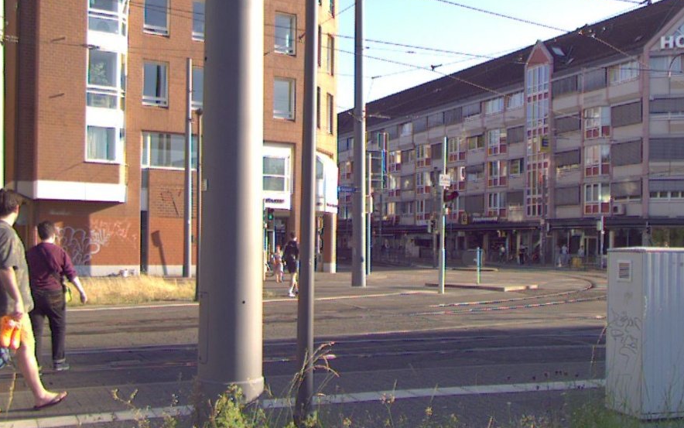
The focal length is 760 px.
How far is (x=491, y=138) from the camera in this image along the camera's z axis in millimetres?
75291

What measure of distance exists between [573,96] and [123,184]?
43.6 meters

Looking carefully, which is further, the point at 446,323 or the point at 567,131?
the point at 567,131

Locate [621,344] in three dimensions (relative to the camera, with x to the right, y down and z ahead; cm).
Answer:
(186, 84, 510)

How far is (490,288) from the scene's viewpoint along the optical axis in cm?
2247

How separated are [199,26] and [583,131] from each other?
209ft

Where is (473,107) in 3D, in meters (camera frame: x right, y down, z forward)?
(13.42, -10.52, 78.66)

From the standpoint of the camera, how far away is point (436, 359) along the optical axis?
29.9ft

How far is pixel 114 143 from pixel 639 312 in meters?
31.7

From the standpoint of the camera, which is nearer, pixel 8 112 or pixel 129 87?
pixel 8 112

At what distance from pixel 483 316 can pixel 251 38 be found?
418 inches

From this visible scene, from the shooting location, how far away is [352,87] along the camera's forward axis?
27475 mm

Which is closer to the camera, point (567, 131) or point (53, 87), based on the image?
point (53, 87)

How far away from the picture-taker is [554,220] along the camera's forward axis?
66.6 metres

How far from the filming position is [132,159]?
35.3 meters

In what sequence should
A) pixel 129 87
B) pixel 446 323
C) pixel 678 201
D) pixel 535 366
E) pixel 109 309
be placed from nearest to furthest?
pixel 535 366 → pixel 446 323 → pixel 109 309 → pixel 129 87 → pixel 678 201

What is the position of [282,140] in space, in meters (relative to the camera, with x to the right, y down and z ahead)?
(-3.11, -3.64, 39.62)

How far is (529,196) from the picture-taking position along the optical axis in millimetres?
69787

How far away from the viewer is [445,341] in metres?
10.7

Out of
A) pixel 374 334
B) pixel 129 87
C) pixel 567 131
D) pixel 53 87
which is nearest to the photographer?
pixel 374 334

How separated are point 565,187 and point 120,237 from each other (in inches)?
1702

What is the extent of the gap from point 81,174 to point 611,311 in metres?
31.0

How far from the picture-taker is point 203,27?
14.6 ft
